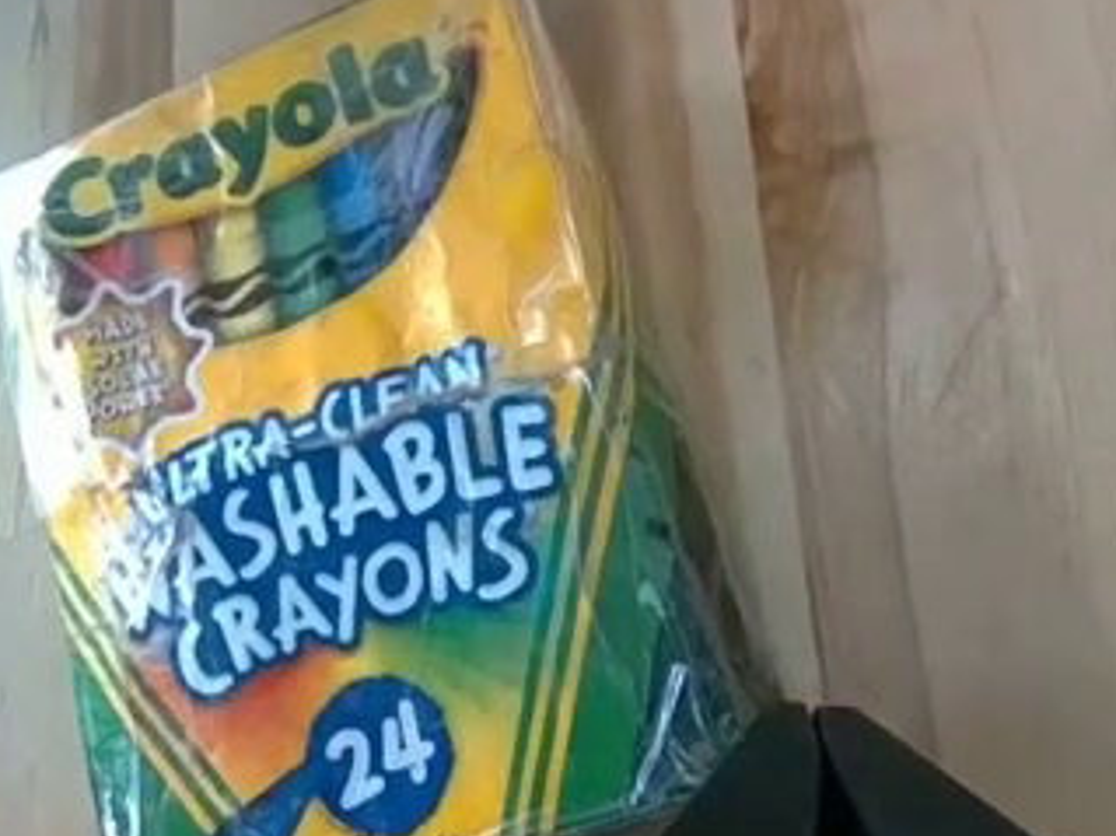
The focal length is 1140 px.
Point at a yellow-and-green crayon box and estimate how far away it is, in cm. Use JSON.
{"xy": [421, 680], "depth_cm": 11.5}
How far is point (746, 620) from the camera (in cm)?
13.5
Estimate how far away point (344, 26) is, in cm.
12.7
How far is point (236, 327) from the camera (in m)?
0.12
